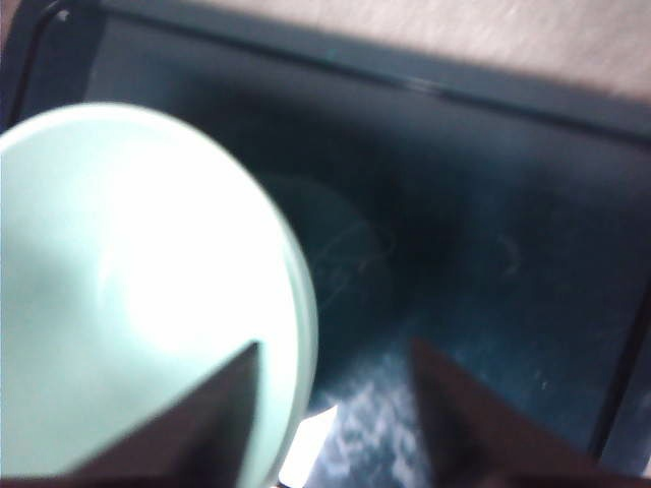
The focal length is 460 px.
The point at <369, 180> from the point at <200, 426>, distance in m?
0.100 metres
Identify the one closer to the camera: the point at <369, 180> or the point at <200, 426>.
The point at <200, 426>
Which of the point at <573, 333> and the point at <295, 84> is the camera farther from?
The point at <295, 84>
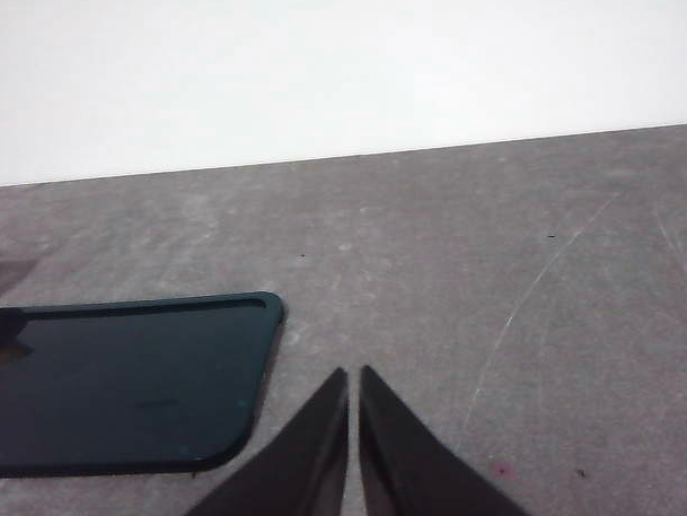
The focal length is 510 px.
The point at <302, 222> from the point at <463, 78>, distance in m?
0.299 metres
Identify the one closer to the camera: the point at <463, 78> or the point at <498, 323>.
The point at <498, 323>
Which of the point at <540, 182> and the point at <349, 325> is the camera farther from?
The point at <540, 182>
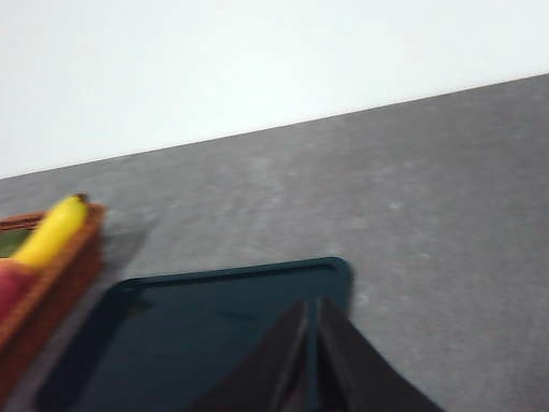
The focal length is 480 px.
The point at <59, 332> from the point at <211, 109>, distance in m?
0.418 metres
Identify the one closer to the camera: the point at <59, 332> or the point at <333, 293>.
The point at <333, 293>
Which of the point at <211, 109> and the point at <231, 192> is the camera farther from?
The point at <211, 109>
